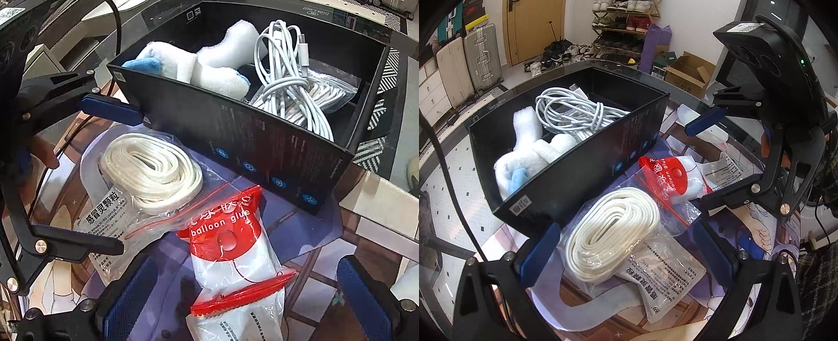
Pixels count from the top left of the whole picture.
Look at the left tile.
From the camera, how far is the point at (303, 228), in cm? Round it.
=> 14
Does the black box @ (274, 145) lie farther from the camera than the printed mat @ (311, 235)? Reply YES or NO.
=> NO
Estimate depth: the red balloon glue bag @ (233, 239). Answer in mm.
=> 122
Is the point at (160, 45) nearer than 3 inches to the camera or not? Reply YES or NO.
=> NO
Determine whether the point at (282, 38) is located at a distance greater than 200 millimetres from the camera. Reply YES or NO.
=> NO
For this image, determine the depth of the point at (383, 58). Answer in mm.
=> 100
